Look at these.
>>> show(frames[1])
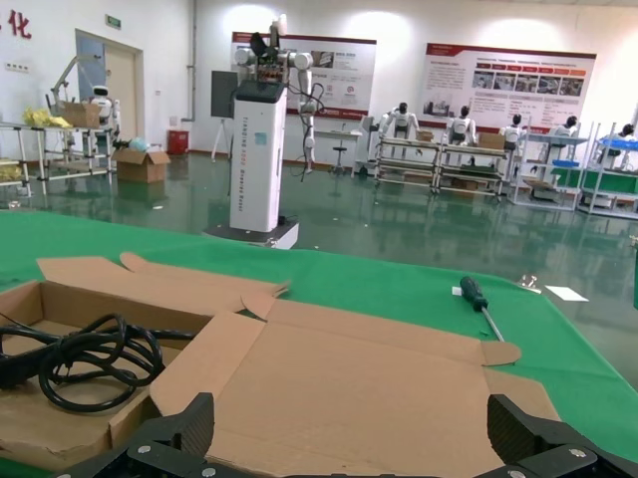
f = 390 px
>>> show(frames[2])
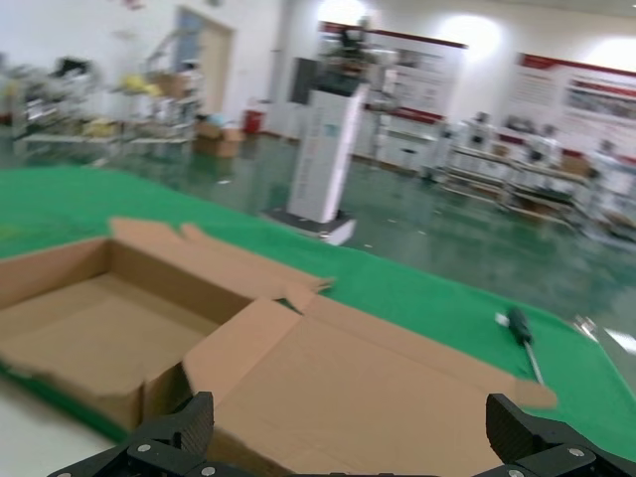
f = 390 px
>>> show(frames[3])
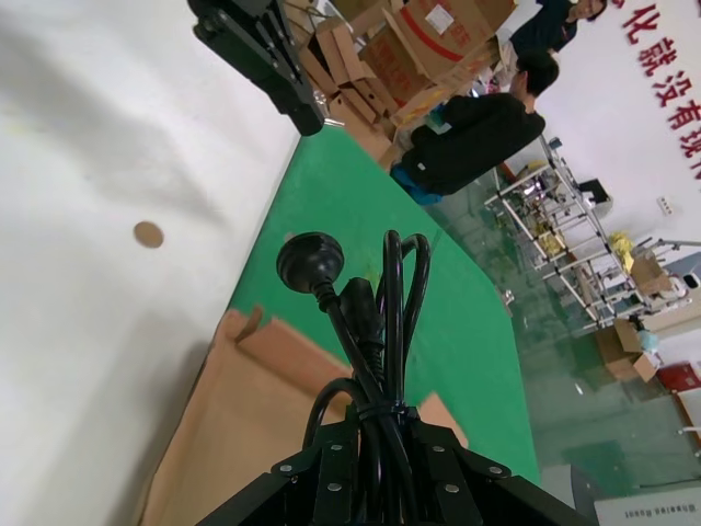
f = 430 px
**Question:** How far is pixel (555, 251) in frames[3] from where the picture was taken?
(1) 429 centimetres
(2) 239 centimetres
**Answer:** (1) 429 centimetres

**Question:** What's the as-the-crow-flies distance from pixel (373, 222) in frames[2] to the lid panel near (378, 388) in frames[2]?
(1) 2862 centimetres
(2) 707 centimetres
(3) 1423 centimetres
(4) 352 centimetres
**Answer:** (4) 352 centimetres

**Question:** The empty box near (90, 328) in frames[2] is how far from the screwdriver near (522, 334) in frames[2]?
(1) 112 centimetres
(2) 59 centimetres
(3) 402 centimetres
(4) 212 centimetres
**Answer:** (2) 59 centimetres

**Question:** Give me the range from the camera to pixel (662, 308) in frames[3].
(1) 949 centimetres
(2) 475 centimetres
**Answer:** (2) 475 centimetres

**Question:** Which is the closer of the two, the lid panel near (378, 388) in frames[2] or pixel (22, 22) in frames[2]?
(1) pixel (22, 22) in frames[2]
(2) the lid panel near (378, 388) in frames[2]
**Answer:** (2) the lid panel near (378, 388) in frames[2]

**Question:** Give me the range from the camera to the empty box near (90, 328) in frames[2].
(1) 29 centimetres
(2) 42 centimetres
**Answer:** (2) 42 centimetres

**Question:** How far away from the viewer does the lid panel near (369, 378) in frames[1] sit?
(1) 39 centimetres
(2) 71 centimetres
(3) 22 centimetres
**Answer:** (1) 39 centimetres

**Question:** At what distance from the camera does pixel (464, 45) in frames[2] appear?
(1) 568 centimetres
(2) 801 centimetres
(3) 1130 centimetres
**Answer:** (1) 568 centimetres

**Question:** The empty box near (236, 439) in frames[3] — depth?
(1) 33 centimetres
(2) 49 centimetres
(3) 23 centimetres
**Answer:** (1) 33 centimetres

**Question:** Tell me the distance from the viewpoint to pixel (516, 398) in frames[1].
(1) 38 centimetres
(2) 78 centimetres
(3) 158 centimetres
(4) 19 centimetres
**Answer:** (1) 38 centimetres

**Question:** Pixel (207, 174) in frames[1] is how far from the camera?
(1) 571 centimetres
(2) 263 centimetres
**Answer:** (1) 571 centimetres

